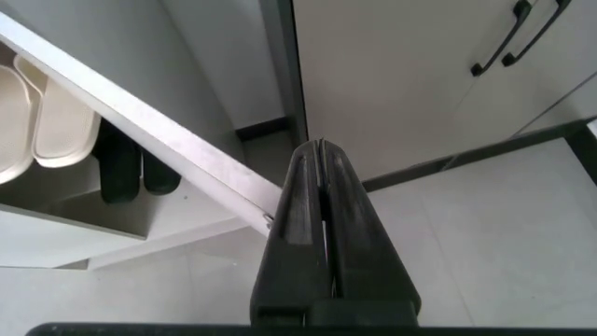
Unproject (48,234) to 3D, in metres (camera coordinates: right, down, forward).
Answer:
(-0.487, 0.135, 0.602)

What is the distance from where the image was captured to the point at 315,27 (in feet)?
0.954

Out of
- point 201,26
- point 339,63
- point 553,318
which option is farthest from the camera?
point 553,318

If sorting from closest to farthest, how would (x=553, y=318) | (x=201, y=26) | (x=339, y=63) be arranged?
(x=339, y=63) → (x=201, y=26) → (x=553, y=318)

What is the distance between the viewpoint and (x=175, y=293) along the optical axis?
3.095 ft

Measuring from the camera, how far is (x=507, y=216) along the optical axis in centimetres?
93.7

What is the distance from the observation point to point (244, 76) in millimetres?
782

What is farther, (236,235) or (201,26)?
(236,235)

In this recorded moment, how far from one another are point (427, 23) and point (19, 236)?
757 mm

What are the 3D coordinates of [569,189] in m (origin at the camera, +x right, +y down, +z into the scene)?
(0.848, 0.074, 0.948)

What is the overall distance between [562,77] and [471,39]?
0.319 m

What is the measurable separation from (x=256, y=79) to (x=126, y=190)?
0.414 meters

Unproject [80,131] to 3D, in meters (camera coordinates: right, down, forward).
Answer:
(-0.275, -0.045, 0.391)

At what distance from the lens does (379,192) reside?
982 millimetres

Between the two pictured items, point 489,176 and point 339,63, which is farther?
point 489,176

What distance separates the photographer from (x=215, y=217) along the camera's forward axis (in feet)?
2.759

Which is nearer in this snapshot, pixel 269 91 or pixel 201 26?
pixel 201 26

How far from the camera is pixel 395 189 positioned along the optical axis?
0.982 meters

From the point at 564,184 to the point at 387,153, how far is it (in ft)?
2.323

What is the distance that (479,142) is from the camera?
2.544 ft

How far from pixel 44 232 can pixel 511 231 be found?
46.68 inches

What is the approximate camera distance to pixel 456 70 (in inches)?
16.90

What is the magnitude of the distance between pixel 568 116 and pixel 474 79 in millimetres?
531
